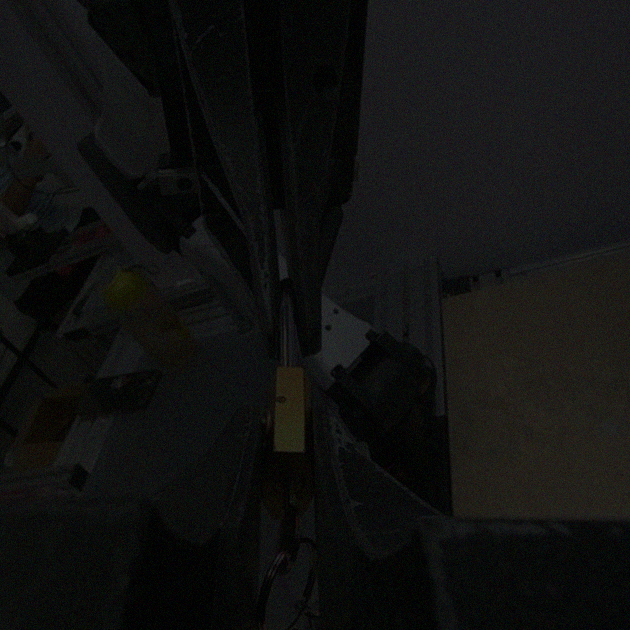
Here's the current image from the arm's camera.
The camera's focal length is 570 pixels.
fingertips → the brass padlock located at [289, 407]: 0.8 in.
